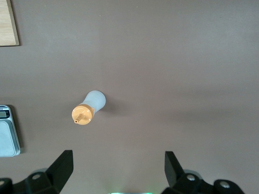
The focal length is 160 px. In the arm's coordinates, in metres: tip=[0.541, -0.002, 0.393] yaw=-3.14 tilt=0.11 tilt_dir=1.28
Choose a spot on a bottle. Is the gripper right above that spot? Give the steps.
Bottle: at (89, 107)
Going straight down, the gripper lands at: (129, 90)
Offset right in the picture: about -0.101 m
Offset up in the picture: about -0.021 m
Picture right, in the arm's axes = (cos(yaw), sin(yaw)) = (cos(-3.14), sin(-3.14)) = (-1.000, -0.002)
Picture up, in the arm's axes = (-sin(yaw), cos(yaw)) = (0.002, -1.000)
Move = offset right * picture right + offset up * picture up = -0.101 * (-1.000, -0.002) + (-0.021) * (0.002, -1.000) = (0.101, 0.021) m
Goal = tip + move = (0.541, -0.002) + (0.101, 0.021) = (0.642, 0.019) m
Distance to move = sqrt(0.101^2 + 0.021^2) = 0.103 m
Lined up (within 0.02 m)? 0.103 >= 0.02, so no
